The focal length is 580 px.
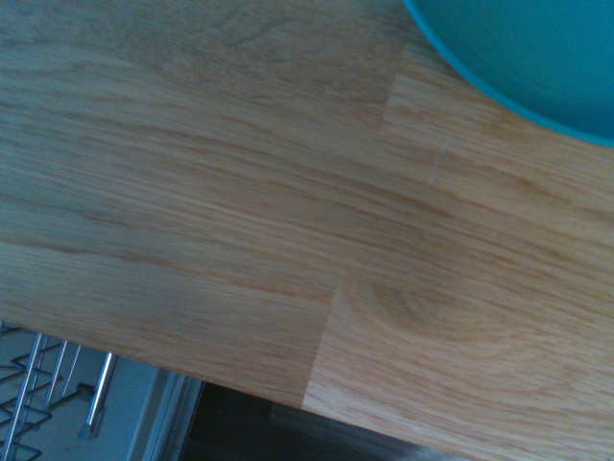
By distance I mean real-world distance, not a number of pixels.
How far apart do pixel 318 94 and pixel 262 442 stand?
0.966m

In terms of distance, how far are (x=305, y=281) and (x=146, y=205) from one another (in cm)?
6.9

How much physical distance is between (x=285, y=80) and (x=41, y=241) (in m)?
0.113

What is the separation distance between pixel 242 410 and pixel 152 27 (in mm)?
948

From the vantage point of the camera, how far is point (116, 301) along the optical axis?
0.743 feet

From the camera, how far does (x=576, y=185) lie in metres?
0.225

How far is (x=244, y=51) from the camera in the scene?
0.226 m

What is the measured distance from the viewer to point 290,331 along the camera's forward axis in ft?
0.744

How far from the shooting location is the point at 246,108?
0.225 metres

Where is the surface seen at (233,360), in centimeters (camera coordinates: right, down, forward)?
(-2.9, 5.3, 22.7)

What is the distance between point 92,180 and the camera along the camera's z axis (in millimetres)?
227

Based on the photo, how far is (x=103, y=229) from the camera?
0.746 ft

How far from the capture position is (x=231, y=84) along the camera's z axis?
0.226 meters

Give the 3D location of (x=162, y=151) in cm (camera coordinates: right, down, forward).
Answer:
(-5.6, -2.9, 22.6)

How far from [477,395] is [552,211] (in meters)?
0.077

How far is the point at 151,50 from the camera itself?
0.226 m

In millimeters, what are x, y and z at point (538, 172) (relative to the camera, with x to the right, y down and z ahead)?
(89, -20, 225)

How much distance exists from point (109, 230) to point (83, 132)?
0.128ft
